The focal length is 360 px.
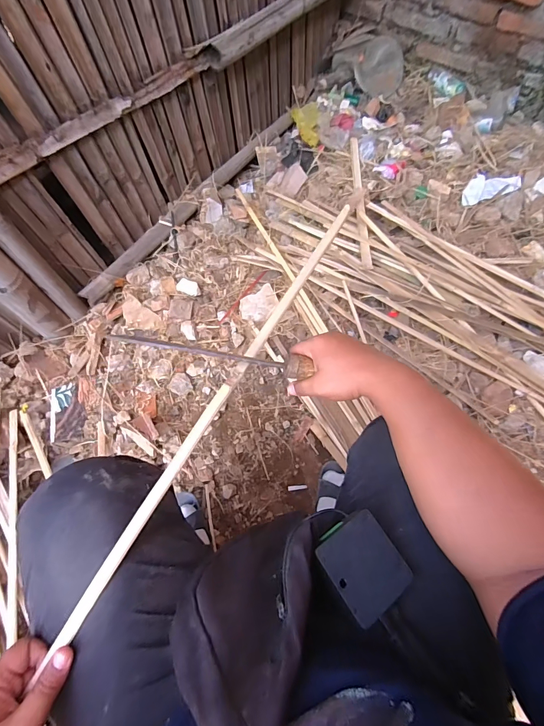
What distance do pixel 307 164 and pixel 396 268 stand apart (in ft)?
1.605

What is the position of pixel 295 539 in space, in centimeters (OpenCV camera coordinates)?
(2.2, 16.7, 34.0)

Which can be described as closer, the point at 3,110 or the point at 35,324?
the point at 3,110

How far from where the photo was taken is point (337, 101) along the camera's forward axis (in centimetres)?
129.6

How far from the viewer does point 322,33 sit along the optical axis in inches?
48.93

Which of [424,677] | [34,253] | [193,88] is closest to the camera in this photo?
[424,677]

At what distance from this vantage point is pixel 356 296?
97.2 cm

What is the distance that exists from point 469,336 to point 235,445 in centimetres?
61.5

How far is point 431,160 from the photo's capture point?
1162 millimetres

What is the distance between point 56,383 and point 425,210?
3.630 feet

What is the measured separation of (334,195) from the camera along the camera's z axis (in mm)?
1113

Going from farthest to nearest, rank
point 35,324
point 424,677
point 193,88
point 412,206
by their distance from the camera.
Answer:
point 412,206
point 193,88
point 35,324
point 424,677

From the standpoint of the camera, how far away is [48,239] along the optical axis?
809mm

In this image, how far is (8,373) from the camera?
855mm

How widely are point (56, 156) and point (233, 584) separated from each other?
86.1 cm

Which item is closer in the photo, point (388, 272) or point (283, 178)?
point (388, 272)

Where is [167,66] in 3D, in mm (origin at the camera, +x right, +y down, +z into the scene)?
(-245, -698, 846)

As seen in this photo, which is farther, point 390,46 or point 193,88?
point 390,46

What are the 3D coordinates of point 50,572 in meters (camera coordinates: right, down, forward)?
(-0.225, 0.213, 0.365)

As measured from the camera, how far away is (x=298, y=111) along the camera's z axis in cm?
124.9

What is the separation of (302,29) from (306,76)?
0.144m

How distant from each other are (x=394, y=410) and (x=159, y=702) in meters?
0.357

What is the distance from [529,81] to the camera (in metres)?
1.175
